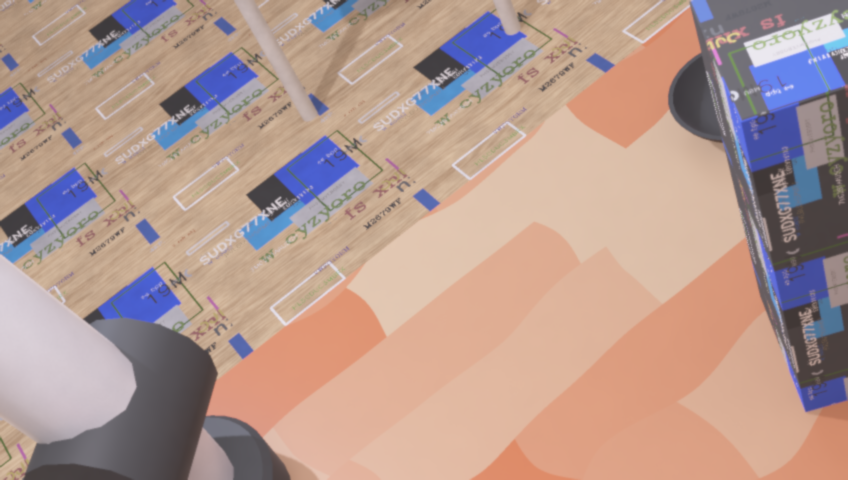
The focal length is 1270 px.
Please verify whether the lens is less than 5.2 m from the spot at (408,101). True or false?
true

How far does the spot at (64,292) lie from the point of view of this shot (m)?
2.12 m or so.

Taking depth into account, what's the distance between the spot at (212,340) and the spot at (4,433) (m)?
Approximately 0.36 m.

